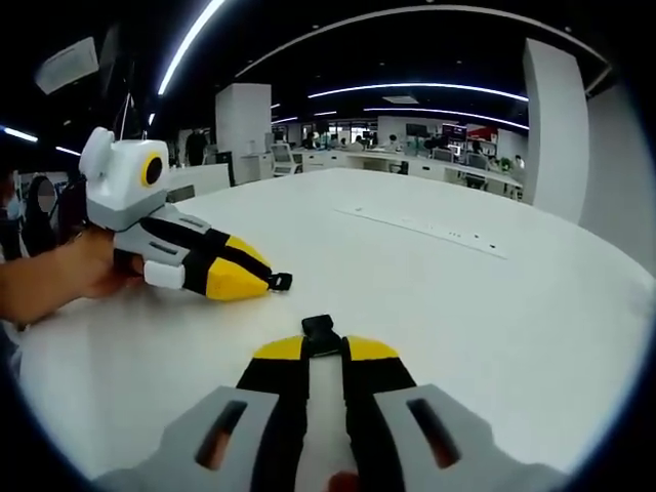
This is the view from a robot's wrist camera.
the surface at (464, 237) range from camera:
27 cm
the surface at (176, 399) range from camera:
8 cm
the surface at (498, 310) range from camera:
14 cm
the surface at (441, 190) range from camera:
58 cm
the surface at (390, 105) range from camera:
458 cm
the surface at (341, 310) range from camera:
16 cm
